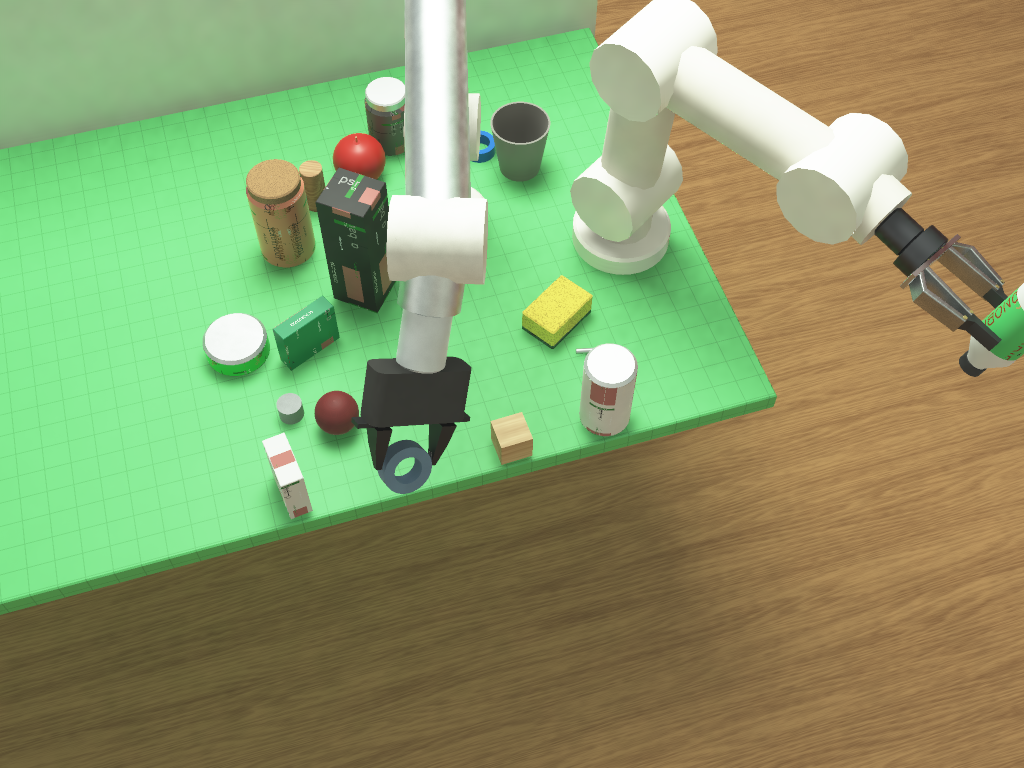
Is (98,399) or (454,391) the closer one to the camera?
(454,391)

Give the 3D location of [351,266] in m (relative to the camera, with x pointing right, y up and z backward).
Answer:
(-0.212, 0.155, -1.610)

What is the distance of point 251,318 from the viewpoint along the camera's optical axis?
1.629m

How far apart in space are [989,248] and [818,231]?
4.420ft

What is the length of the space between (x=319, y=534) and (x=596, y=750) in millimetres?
626

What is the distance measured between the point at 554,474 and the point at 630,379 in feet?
2.722

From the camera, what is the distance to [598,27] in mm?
2969

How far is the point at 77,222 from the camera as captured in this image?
1766 millimetres

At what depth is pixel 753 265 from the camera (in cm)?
256.4

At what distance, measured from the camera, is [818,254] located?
2581 millimetres

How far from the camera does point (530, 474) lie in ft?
7.497

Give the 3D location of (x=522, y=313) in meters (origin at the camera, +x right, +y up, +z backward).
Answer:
(0.014, 0.095, -1.635)

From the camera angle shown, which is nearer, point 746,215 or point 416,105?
point 416,105

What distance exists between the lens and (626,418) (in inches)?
61.16

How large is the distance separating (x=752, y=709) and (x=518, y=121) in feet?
3.415

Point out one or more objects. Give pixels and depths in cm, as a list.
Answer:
- box (356, 238): 155.3 cm
- jar (386, 113): 176.5 cm

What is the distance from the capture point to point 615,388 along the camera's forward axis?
147.3cm

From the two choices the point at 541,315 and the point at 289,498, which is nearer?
the point at 289,498
